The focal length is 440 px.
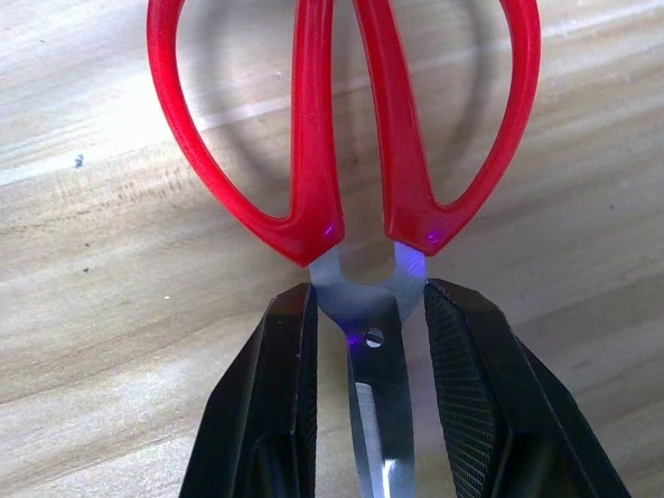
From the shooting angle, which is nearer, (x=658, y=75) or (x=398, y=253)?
(x=398, y=253)

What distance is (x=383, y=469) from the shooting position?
9.8 centimetres

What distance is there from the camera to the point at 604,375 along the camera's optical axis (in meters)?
0.12

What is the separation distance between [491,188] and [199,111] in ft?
0.25

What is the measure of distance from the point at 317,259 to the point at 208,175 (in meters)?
0.03

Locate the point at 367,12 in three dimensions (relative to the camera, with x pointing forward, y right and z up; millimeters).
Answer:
(98, 8, 53)

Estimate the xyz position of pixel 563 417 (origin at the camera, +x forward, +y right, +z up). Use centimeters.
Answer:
(6.3, 3.4, -2.5)

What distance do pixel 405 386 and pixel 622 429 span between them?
7.2 cm

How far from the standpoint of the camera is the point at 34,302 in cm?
11.5

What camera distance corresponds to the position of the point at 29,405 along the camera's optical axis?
0.11m

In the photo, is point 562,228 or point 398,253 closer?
point 398,253

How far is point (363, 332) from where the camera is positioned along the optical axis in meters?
0.10

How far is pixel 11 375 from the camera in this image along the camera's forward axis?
0.372 ft

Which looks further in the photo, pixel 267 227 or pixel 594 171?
pixel 594 171

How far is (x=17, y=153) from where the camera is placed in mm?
112

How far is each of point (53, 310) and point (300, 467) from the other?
8.7cm

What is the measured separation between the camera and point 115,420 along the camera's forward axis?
114 millimetres

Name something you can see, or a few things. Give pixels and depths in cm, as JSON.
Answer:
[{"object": "red-handled scissors", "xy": [315, 144], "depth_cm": 9.5}]
